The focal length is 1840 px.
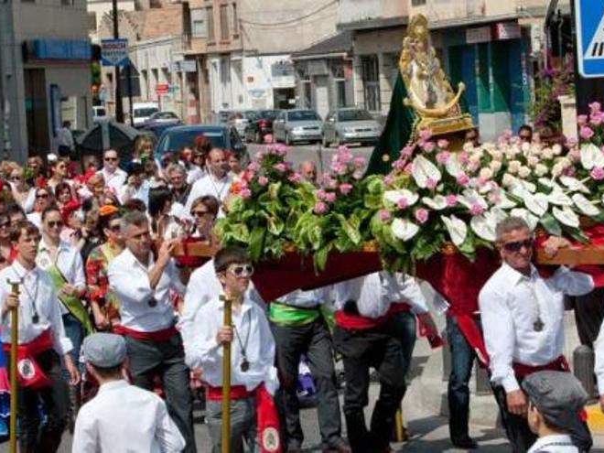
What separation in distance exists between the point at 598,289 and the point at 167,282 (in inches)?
113

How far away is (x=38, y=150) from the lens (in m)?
51.3

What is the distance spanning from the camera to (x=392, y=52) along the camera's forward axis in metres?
61.9

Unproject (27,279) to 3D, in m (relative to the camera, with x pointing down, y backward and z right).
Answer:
(0.35, -12.22, -1.82)

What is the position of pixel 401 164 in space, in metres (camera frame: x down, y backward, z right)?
(-0.36, -10.72, 0.58)

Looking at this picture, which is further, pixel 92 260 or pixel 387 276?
pixel 92 260

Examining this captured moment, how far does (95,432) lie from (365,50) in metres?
56.7

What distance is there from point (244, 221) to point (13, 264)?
2.17 meters

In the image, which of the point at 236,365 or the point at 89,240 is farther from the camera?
the point at 89,240

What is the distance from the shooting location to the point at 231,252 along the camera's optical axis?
1038 cm

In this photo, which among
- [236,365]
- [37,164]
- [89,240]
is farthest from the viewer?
[37,164]

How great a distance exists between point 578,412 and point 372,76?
195 feet

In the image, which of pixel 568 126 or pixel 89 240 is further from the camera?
pixel 568 126

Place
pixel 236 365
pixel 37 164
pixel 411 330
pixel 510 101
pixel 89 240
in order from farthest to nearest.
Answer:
pixel 510 101 → pixel 37 164 → pixel 89 240 → pixel 411 330 → pixel 236 365

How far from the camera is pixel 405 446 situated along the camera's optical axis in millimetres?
13098

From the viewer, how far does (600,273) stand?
11.0m

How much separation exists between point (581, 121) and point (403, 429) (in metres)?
3.57

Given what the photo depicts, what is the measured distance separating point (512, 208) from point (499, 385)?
41.0 inches

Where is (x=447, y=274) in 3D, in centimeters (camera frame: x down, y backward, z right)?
(27, -1042, 82)

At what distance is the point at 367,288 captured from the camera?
11987 mm

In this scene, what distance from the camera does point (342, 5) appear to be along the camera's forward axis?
63258mm

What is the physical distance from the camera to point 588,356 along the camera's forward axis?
12784 millimetres

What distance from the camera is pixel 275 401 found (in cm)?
1085
